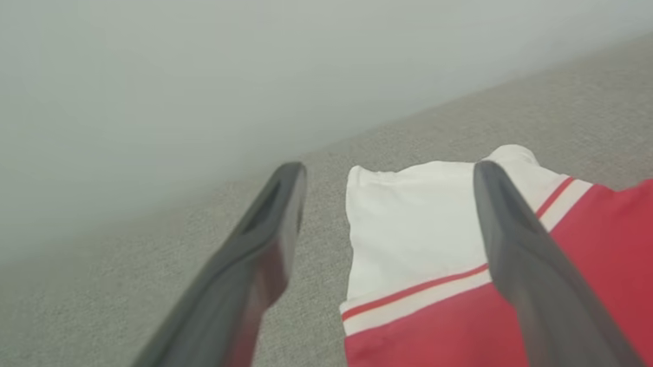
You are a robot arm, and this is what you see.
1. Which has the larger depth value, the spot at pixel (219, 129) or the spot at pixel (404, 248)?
spot at pixel (219, 129)
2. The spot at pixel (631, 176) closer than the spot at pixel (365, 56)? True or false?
true
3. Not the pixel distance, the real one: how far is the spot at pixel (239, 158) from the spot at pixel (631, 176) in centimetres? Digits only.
41.2
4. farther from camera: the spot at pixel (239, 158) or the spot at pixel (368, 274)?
spot at pixel (239, 158)
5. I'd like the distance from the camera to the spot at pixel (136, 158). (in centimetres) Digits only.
50.0
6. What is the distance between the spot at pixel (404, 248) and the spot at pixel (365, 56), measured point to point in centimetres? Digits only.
30.5
